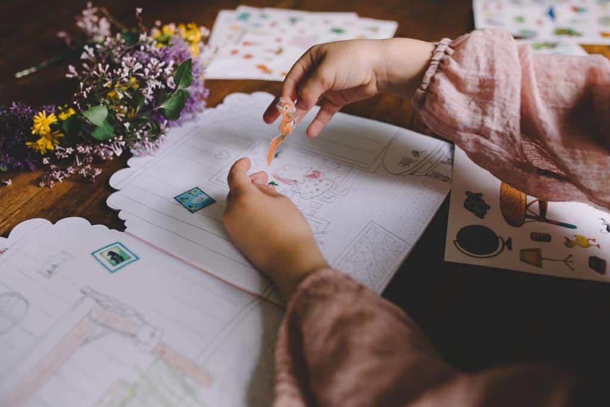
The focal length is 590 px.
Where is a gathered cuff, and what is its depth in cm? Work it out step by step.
Location: (432, 70)
Edge pixels: (414, 106), (448, 39)
Apparent size = sqrt((448 - 414)^2 + (106 - 39)^2) = 75 px
True size: about 5.2 cm
Depth = focal length * true size / apparent size = 590 * 5.2 / 75 = 40.9 cm
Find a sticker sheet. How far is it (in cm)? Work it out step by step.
Location: (279, 39)
Edge pixels: (217, 51), (395, 22)
Apparent size = sqrt((395 - 217)^2 + (51 - 22)^2) = 180 px
True size: about 19.2 cm
Depth = focal length * true size / apparent size = 590 * 19.2 / 180 = 62.9 cm
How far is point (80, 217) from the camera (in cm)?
42.1
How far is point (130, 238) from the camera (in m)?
0.41
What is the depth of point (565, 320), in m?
0.35
